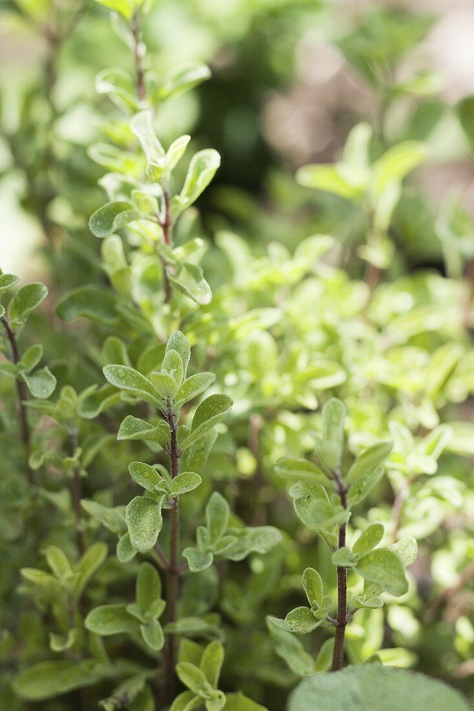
Prompt: Roughly how long would you say the green leaf @ (58, 677) is?
Response: My estimate is 2.8 cm.

Prompt: How wide should I open the fingers to get around the green leaf @ (58, 677)?
Response: That'd be about 1.0 cm.

Prompt: From this vantage point, how far off is the green leaf @ (58, 677)?
Response: Looks like 31.0 cm.

Prompt: For this image, determine the depth of the plant stem @ (172, 567).
Response: Looks like 29.2 cm.

